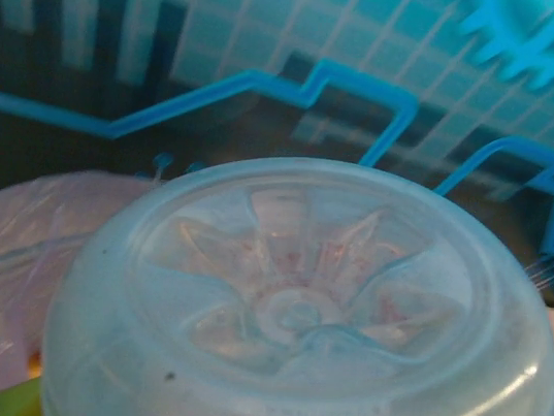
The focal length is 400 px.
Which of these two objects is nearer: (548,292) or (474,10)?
(474,10)

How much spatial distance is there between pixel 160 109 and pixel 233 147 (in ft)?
0.27

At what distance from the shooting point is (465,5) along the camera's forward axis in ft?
1.04

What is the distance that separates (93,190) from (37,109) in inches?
10.06

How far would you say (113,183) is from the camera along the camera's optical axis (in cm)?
18.3

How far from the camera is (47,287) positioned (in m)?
0.18

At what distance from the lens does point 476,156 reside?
1.483 feet

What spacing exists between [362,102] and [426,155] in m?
0.11

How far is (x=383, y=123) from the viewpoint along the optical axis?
408 millimetres

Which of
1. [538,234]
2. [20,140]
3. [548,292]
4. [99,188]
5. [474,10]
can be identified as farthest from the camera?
[548,292]

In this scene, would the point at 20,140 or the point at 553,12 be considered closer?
the point at 553,12

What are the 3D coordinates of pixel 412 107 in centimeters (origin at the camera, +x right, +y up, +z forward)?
(13.2, 9.8, 39.4)

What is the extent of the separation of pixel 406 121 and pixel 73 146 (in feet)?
1.11

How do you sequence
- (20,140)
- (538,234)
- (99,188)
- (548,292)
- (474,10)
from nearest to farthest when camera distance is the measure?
(99,188), (474,10), (20,140), (538,234), (548,292)

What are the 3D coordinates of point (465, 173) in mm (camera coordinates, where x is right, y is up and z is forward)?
(223, 40, 473)

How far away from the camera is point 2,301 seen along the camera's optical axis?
165mm

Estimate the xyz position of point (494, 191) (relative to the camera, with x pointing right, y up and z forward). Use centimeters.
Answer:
(27.3, 2.1, 50.2)

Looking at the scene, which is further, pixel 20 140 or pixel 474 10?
pixel 20 140

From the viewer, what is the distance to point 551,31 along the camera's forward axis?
33.8cm

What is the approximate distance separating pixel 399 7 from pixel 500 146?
0.21m

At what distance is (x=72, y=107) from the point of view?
1.226ft

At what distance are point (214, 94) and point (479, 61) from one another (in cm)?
23.9

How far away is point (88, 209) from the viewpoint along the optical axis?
177mm
